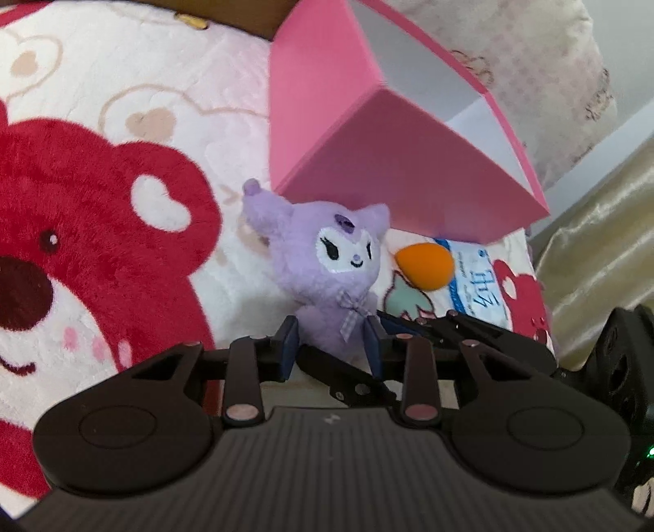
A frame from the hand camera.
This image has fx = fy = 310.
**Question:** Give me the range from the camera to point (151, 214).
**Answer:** 14.5 centimetres.

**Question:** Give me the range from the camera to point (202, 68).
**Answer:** 19.8 centimetres.

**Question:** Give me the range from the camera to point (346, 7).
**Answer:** 14.4 centimetres.

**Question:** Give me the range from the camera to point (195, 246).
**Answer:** 15.6 centimetres.

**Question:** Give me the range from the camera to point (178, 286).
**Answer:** 14.1 centimetres.

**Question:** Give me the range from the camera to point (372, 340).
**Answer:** 11.8 centimetres.

